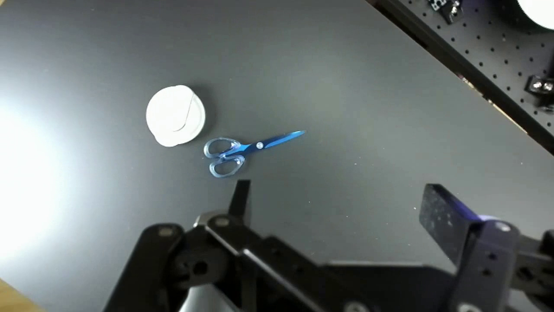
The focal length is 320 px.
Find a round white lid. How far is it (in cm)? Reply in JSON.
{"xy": [175, 115], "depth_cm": 47.9}
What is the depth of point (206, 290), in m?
0.498
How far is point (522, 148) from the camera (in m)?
0.522
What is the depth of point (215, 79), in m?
0.496
